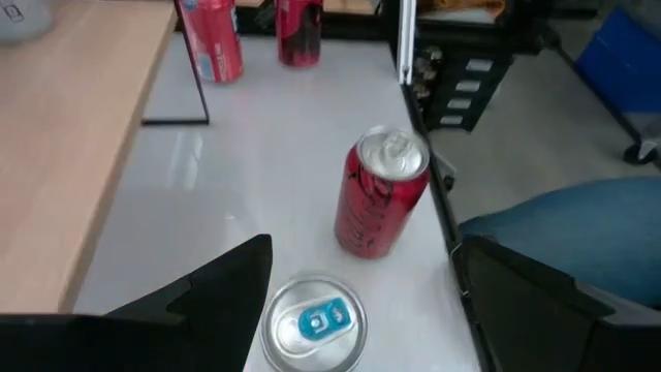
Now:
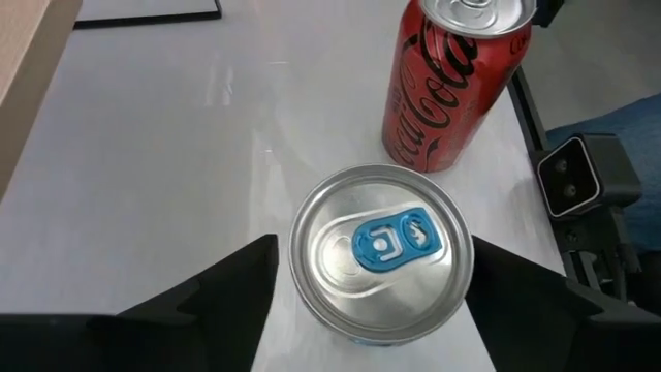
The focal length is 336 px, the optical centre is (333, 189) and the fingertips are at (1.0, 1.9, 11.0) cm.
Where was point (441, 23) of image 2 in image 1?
[370, 168]
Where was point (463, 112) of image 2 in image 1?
[389, 221]
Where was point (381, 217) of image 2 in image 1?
[316, 305]
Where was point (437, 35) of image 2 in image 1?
[368, 175]
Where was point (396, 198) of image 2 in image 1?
[326, 293]
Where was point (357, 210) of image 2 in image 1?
[302, 301]
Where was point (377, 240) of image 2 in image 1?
[313, 320]
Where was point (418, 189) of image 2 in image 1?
[340, 287]
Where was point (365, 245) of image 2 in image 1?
[306, 324]
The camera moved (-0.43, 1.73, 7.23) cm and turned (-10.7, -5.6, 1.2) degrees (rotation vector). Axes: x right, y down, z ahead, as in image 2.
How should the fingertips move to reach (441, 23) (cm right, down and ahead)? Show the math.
In image 1: (370, 168)
Lens distortion: small
With the camera's turn undone = (370, 168) rotated by (10.7, 5.6, -1.2) degrees = (404, 101)
Parallax in y = 101 - 23 = 78 px
Pixels from centre = 101 - 189 = -88 px
Depth = (focal length · move down - pixels from centre · move ahead) / parallax = (336 · 1.73 - (-88) · 7.23) / 78 = (581.28 - (-636.24)) / 78 = 1217.52 / 78 = 15.6 cm
Right of the camera = (x - centre x) · depth / focal length = (441 - 333) · 15.6 / 336 = 5.0 cm
Down from the camera = (y - centre y) · depth / focal length = (23 - 189) · 15.6 / 336 = -7.7 cm
Offset = (right, down, depth) - fingertips = (5.0, -7.7, 15.6) - (1.0, 1.9, 11.0) = (4.0, -9.6, 4.6) cm
Between the fingers? no
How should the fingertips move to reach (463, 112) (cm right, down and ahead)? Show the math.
In image 1: (389, 221)
Lens distortion: small
With the camera's turn undone = (389, 221) rotated by (10.7, 5.6, -1.2) degrees = (424, 156)
Parallax in y = 156 - 112 = 44 px
Pixels from centre = 156 - 189 = -33 px
Depth = (focal length · move down - pixels from centre · move ahead) / parallax = (336 · 1.73 - (-33) · 7.23) / 44 = (581.28 - (-238.59)) / 44 = 819.87 / 44 = 18.6 cm
Right of the camera = (x - centre x) · depth / focal length = (463 - 333) · 18.6 / 336 = 7.2 cm
Down from the camera = (y - centre y) · depth / focal length = (112 - 189) · 18.6 / 336 = -4.3 cm
Offset = (right, down, depth) - fingertips = (7.2, -4.3, 18.6) - (1.0, 1.9, 11.0) = (6.2, -6.2, 7.6) cm
Between the fingers? no
